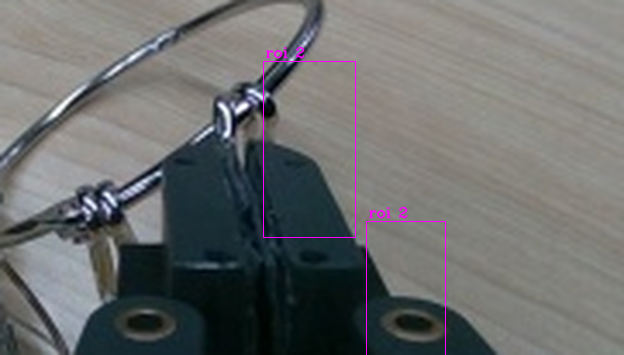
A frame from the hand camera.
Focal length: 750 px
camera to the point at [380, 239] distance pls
The depth of the point at [380, 239] is 0.176 m.
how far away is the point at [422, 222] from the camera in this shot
Seen from the camera, the point at [422, 222] lies at a depth of 0.180 m.
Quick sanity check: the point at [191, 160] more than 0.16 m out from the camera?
Nope.
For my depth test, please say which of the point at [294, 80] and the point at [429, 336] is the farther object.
Between the point at [294, 80] and the point at [429, 336], the one lying at greater depth is the point at [294, 80].
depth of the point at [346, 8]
The point at [346, 8] sits 0.222 m from the camera.
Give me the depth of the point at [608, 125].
From the viewpoint of this photo, the point at [608, 125] is 0.202 m away.
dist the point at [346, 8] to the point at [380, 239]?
As the crow flies, the point at [346, 8] to the point at [380, 239] is 0.078 m.
